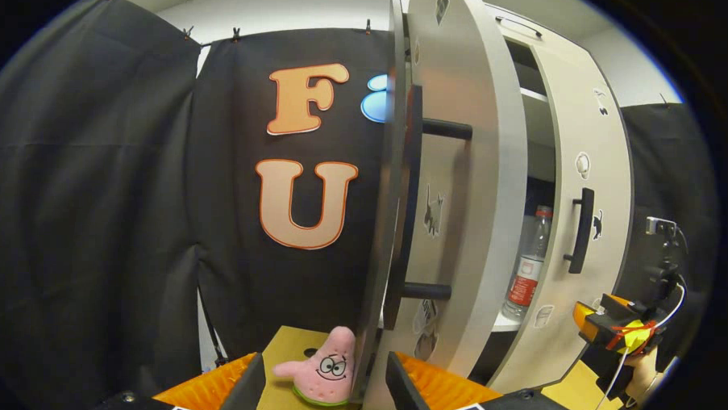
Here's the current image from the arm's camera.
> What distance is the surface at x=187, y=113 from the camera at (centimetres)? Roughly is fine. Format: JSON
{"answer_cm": 68}
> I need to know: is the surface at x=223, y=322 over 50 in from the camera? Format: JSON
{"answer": false}
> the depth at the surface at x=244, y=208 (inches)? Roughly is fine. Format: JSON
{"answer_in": 31}
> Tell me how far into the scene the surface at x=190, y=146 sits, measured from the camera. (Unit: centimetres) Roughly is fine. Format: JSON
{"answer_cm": 70}
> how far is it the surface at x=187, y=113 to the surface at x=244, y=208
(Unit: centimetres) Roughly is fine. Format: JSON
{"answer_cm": 45}
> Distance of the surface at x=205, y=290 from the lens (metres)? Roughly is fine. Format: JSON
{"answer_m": 0.73}
